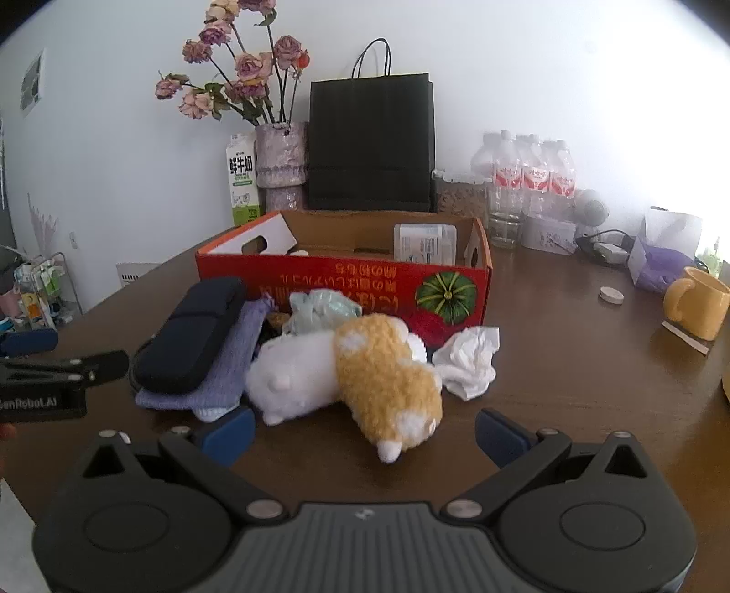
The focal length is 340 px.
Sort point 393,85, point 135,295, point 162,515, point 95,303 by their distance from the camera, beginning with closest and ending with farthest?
point 162,515 → point 135,295 → point 393,85 → point 95,303

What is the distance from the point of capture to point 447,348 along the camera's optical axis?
26.7 cm

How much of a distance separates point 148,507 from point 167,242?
1.195m

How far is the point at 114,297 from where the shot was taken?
45.3 centimetres

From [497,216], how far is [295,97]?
55.1cm

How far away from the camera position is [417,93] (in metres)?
0.516

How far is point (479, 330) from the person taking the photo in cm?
27.7

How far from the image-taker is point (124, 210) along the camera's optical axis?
3.236 ft

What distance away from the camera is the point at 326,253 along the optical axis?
0.549 m

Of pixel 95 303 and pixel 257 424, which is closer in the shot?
pixel 257 424

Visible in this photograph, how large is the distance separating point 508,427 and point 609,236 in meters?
0.744

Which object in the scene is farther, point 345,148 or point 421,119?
point 345,148

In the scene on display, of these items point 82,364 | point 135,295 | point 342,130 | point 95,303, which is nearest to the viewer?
point 82,364

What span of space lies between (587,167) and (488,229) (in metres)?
0.304

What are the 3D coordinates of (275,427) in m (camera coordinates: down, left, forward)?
(0.071, 0.065, 0.232)

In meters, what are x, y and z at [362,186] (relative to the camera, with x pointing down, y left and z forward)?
(-0.288, 0.006, 0.645)

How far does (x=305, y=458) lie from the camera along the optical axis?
20.9 cm

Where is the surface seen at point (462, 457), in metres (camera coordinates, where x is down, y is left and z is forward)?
(0.084, -0.063, 0.205)

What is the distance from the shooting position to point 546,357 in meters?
0.292

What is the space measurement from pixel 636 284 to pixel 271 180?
755mm

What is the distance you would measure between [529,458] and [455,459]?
0.471 feet

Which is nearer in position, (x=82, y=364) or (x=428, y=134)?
(x=82, y=364)

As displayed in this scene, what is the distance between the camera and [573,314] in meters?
0.363
